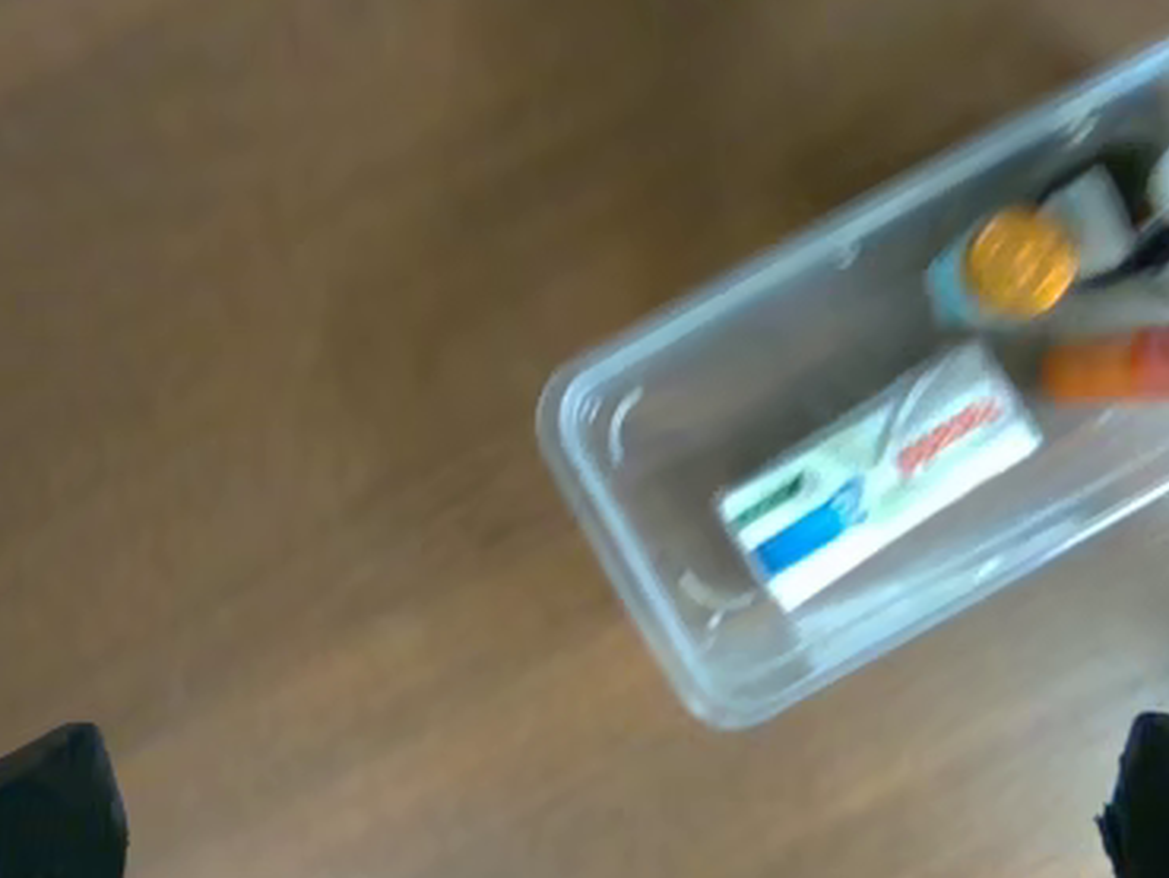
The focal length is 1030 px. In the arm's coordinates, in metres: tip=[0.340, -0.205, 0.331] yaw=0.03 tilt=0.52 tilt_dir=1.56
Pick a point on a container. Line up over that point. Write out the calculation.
Container: pixel (698, 397)
Spot straight below the gripper: (608, 556)
Gap right in the picture ≈ 0.038 m
Gap up in the picture ≈ 0.062 m
Picture right, in the arm's axes = (cos(yaw), sin(yaw)) = (cos(0.03), sin(0.03)) = (1.000, 0.030)
Picture up, in the arm's axes = (-sin(yaw), cos(yaw)) = (-0.030, 1.000)
Move = gap right × picture right + gap up × picture up = 0.038 × (1.000, 0.030) + 0.062 × (-0.030, 1.000) = (0.036, 0.063) m
Target = tip + move = (0.340, -0.205) + (0.036, 0.063) = (0.376, -0.142) m
Length of the move = √(0.036² + 0.063²) = 0.073 m
Lined up to begin with (within 0.02 m)? 0.073 ≥ 0.02, so no
